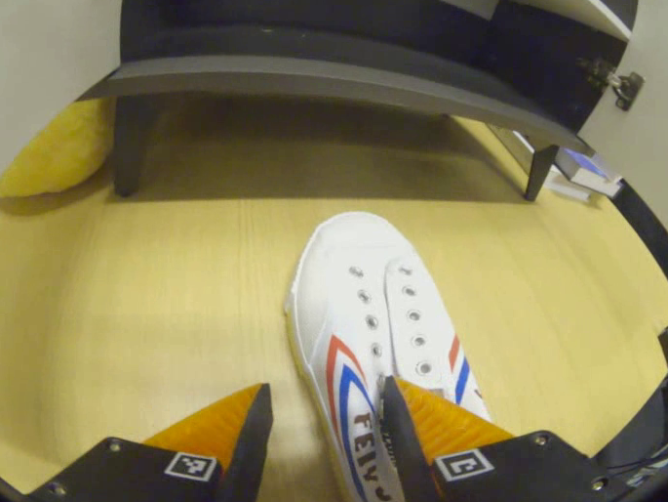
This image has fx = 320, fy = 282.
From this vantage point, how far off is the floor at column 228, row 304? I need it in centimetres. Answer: Approximately 18.9 cm.
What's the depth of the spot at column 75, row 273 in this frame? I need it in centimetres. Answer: 16.8 cm from the camera.
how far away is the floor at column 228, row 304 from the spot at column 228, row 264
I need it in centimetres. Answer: The distance is about 3.4 cm.
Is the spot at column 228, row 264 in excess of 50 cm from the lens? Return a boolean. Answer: False
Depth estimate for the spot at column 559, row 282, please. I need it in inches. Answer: Close to 10.9 in.
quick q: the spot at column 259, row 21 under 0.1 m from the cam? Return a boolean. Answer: False
